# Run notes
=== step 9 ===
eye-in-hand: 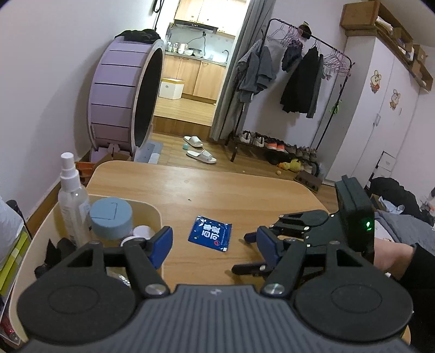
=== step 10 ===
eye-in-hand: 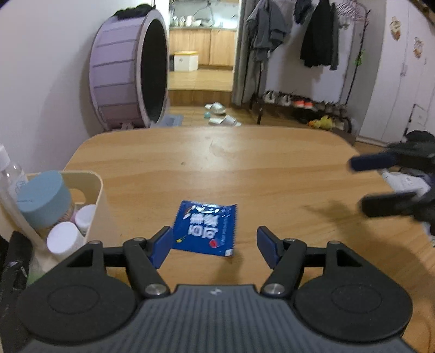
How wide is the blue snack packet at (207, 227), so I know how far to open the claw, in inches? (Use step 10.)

The blue snack packet at (207, 227) measures 2.4 in across.

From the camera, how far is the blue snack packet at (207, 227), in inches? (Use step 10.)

The photo places the blue snack packet at (207, 227) at a depth of 7.8 in.

